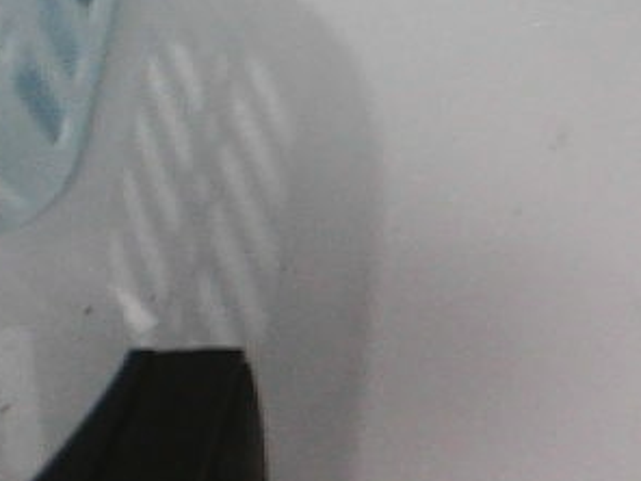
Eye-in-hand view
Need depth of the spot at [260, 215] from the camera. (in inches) roughly 13.1 inches
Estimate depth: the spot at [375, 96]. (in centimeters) roughly 34.0 centimeters
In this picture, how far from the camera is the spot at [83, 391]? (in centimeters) roughly 32.5 centimeters
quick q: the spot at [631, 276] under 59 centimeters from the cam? yes
